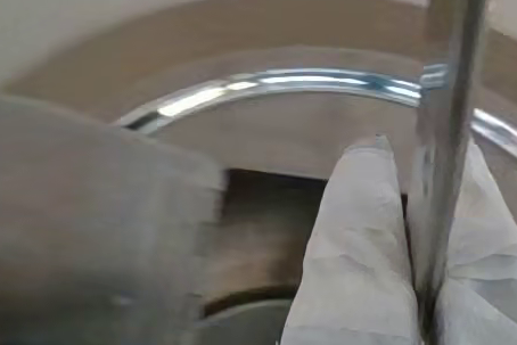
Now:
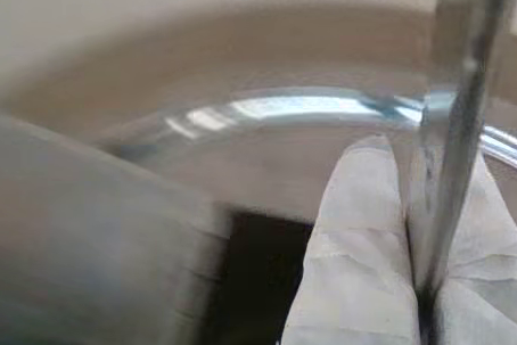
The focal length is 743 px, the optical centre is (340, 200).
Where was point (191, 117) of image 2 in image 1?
[192, 89]
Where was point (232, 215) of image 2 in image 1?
[230, 170]
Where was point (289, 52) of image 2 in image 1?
[263, 34]
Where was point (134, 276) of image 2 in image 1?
[166, 223]
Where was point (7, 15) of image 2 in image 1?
[6, 11]
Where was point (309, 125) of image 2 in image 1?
[287, 95]
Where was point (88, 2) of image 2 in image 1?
out of view
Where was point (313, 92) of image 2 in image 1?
[288, 67]
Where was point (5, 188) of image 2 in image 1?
[55, 157]
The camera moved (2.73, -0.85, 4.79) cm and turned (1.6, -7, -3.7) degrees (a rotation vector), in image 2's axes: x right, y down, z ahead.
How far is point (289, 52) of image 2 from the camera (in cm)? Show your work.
Same point in image 1: (263, 34)
Lens distortion: small
Without the rotation = (263, 34) rotated by (-1.6, 7, 3.7) degrees = (364, 55)
Disparity in x = 364 − 289 = 75 px
Pixels from centre = 364 − 340 = 24 px
Depth = (focal length × move right − pixels from centre × move ahead) / disparity = (743 × 2.73 − 24 × 4.79) / 75 = (2028.39 − 114.96) / 75 = 1913.43 / 75 = 25.5 cm
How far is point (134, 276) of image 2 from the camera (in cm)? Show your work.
Same point in image 1: (166, 223)
Lens distortion: small
Without the rotation = (166, 223) rotated by (-1.6, 7, 3.7) degrees = (258, 235)
Disparity in x = 258 − 134 = 124 px
Pixels from centre = 258 − 340 = -82 px
Depth = (focal length × move right − pixels from centre × move ahead) / disparity = (743 × 2.73 − (-82) × 4.79) / 124 = (2028.39 − (-392.78)) / 124 = 2421.17 / 124 = 19.5 cm
